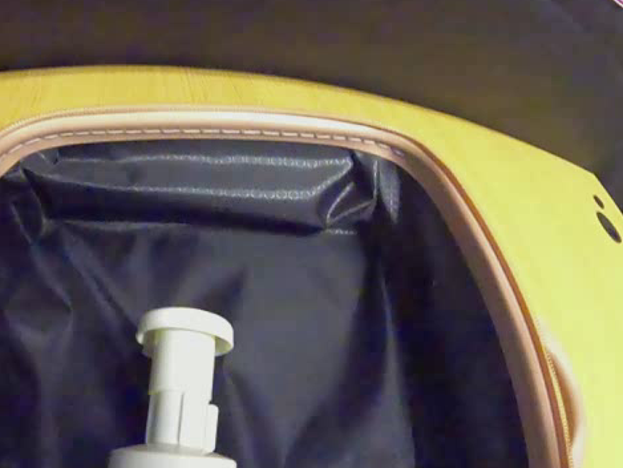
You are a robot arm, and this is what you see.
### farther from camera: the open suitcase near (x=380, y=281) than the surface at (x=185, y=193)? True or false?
true

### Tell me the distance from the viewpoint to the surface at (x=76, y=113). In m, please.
Looks like 0.168 m.

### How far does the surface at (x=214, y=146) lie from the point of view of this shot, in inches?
7.8 in.

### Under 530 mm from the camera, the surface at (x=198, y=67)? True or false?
true

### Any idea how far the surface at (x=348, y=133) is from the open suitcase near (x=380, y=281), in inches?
3.5 in or so.

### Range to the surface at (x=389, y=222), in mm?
Its depth is about 236 mm.

